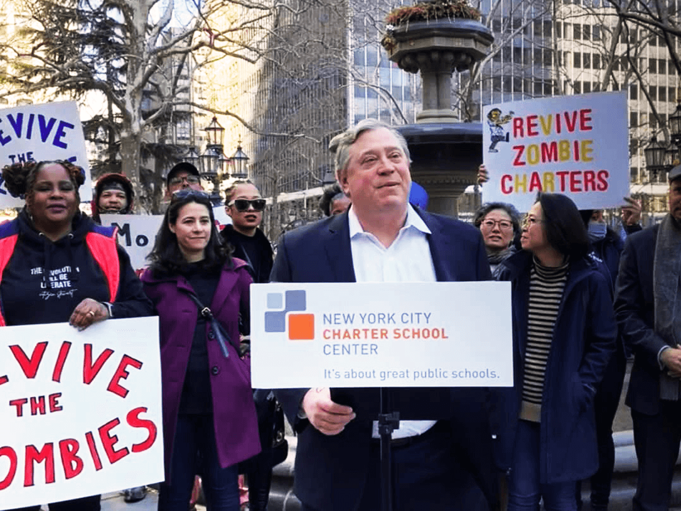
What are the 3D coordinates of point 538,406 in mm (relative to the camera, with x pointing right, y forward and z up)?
(928, 3636, -708)

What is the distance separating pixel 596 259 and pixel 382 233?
6.07ft

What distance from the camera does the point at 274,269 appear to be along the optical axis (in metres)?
2.75

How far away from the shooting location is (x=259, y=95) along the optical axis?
1923 inches

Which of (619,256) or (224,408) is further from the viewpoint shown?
(619,256)

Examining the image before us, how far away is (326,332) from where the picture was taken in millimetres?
2285

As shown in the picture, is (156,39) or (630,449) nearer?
(630,449)

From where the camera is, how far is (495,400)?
260 centimetres

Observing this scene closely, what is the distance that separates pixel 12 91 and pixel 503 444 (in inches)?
720

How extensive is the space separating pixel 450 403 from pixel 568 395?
1.25 metres

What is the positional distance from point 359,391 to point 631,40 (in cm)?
1373

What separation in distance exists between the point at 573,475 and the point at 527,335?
0.67 meters

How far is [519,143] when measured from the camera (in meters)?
5.22

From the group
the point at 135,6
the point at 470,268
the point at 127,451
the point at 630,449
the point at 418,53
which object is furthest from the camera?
the point at 135,6

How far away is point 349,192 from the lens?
2.73m

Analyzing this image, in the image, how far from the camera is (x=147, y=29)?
61.1 ft

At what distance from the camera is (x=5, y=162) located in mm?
5748

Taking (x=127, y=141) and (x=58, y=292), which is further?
(x=127, y=141)

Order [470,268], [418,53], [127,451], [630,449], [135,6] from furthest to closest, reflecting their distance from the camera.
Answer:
[135,6] → [418,53] → [630,449] → [127,451] → [470,268]

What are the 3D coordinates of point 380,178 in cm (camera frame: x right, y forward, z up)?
(13, 259, 26)

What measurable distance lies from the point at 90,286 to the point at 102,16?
2134 cm

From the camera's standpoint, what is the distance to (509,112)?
523cm

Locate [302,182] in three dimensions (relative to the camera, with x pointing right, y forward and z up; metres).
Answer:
(-2.81, 57.48, 5.43)
